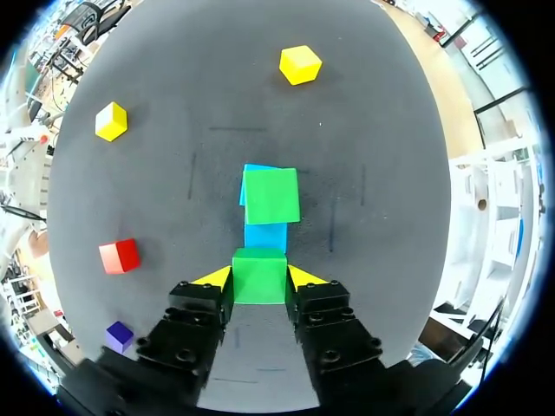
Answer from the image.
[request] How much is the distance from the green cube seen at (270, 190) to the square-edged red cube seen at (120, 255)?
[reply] 149 mm.
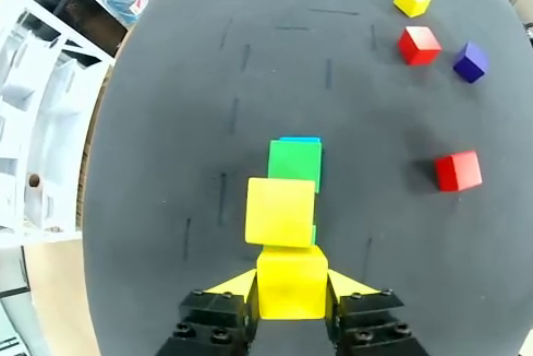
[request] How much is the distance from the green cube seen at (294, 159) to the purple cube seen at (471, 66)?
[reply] 218 mm.
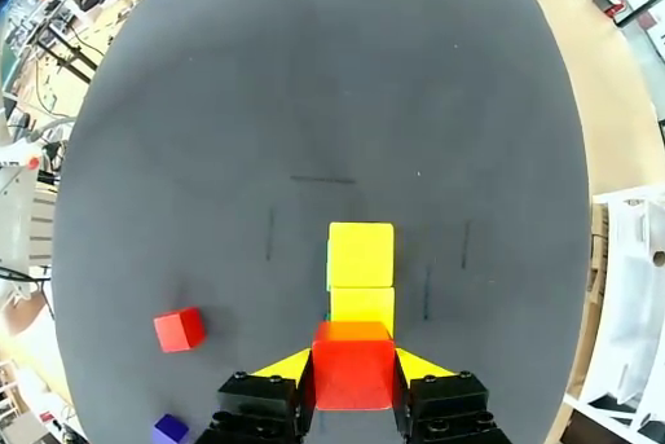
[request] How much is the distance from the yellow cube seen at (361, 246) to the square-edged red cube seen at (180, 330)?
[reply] 160 mm.
